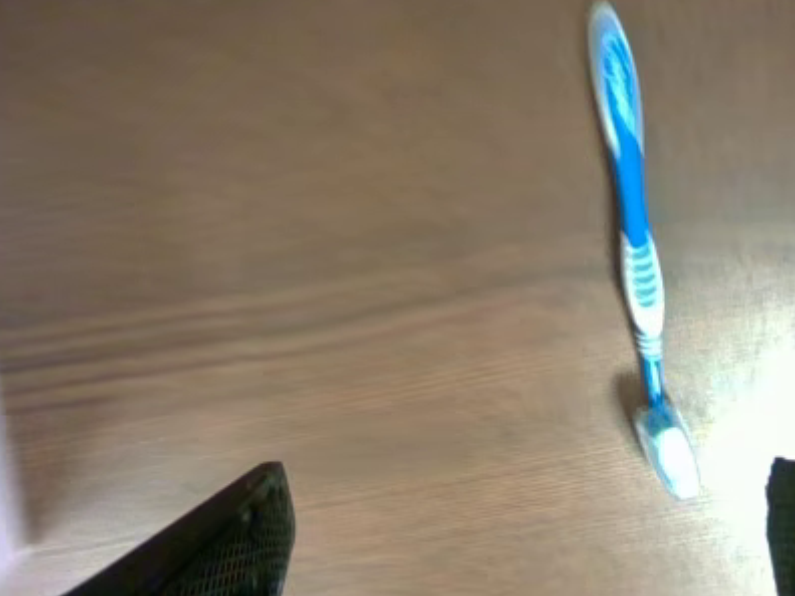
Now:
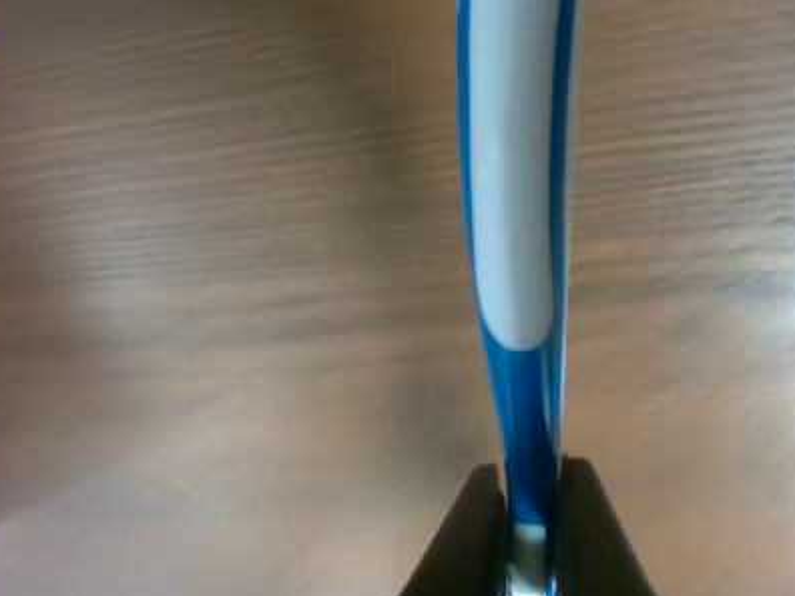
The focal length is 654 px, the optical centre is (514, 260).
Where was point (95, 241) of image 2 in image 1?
[240, 266]
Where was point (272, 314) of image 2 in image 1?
[339, 309]
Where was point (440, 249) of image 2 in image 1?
[442, 260]
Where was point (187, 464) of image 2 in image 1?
[254, 439]
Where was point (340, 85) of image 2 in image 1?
[398, 172]
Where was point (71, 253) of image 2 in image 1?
[221, 275]
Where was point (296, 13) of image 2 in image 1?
[382, 138]
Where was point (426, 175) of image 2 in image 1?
[438, 218]
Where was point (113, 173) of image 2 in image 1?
[264, 223]
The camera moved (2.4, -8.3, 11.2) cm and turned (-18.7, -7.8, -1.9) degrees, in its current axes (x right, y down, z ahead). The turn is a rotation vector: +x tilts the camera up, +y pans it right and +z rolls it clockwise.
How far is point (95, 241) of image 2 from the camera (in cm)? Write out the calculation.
Same point in image 1: (240, 266)
Lens distortion: small
With the camera's turn undone = (240, 266) rotated by (18.7, 7.8, 1.9) degrees = (332, 42)
Disparity in x = 332 - 95 = 237 px
Pixels from centre = 332 - 514 = -182 px
Depth = (focal length * move right - pixels from centre * move ahead) / disparity = (654 * 2.4 - (-182) * 11.2) / 237 = (1569.6 - (-2038.4)) / 237 = 3608 / 237 = 15.2 cm
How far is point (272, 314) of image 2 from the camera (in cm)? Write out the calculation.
Same point in image 1: (339, 309)
Lens distortion: small
With the camera's turn undone = (339, 309) rotated by (18.7, 7.8, 1.9) degrees = (431, 89)
Disparity in y = 89 - 314 = -225 px
Pixels from centre = 89 - 260 = -171 px
Depth = (focal length * move down - pixels from centre * move ahead) / disparity = (654 * (-8.3) - (-171) * 11.2) / (-225) = (-5428.2 - (-1915.2)) / (-225) = -3513 / (-225) = 15.6 cm
